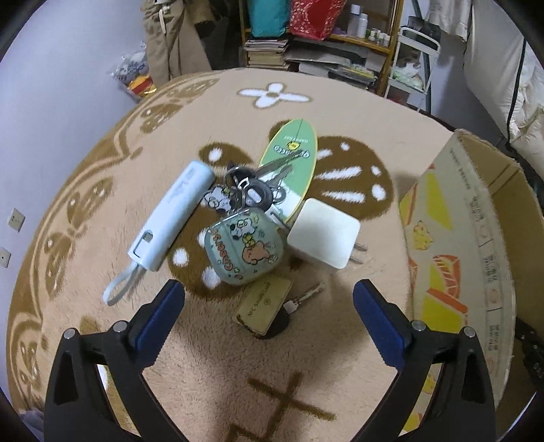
Has pixel [419, 333] got more than 100 millimetres of space between it and the camera? Return a boolean.
False
Tell me if pixel [189, 353] is beyond 70 millimetres from the camera. Return a boolean.
True
State how much farther from the camera pixel [168, 243] is than pixel [373, 327]. No need to be exact. Write numbers in words.
Eighty-seven millimetres
Estimate the real-world distance between pixel [258, 141] and pixel [189, 353]. No need to be exact. Write numbers in words.
Two hundred twenty-five millimetres
What's the camera's distance to pixel [252, 128]? No need to be exact. Write numbers in words.
Two hundred forty-two millimetres
So how far is pixel [265, 58] from pixel [168, 243]? No need to be exact. Write numbers in words.
One thousand eight millimetres
